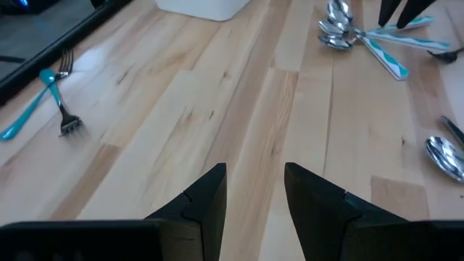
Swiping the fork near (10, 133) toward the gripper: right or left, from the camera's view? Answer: right
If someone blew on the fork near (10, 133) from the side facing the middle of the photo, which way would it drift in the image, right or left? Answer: left
